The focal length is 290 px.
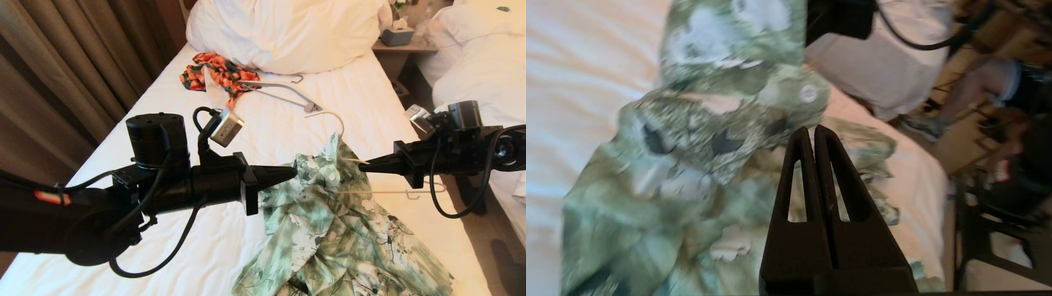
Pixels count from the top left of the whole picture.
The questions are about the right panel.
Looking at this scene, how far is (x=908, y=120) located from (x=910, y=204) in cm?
136.1

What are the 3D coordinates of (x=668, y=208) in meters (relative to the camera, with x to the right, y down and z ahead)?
(-0.085, 0.042, 0.198)

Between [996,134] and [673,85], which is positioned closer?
[673,85]

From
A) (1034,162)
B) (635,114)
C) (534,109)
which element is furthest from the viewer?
(1034,162)

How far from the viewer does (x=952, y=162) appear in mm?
1774

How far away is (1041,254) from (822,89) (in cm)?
51.6

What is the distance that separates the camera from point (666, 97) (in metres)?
0.16

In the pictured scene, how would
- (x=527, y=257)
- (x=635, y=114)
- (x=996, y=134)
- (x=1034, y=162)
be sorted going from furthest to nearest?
(x=996, y=134) > (x=1034, y=162) > (x=527, y=257) > (x=635, y=114)

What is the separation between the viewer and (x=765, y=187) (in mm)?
299

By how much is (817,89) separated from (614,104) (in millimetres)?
291

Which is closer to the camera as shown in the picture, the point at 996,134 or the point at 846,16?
the point at 846,16

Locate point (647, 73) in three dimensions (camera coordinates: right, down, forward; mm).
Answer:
(-196, -103, 391)

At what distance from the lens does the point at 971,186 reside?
1.759 ft

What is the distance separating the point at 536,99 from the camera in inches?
12.27

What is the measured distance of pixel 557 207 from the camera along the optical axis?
268mm

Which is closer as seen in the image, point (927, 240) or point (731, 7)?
point (731, 7)

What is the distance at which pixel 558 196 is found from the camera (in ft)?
0.90

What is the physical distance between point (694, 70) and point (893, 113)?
3.627ft

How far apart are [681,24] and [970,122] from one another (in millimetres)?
2372

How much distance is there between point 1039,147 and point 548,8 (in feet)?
2.38

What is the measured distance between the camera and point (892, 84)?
1050 mm

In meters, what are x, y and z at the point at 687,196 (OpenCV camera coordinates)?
(-0.072, 0.034, 0.201)

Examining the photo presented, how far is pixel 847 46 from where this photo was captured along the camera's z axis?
3.301 feet
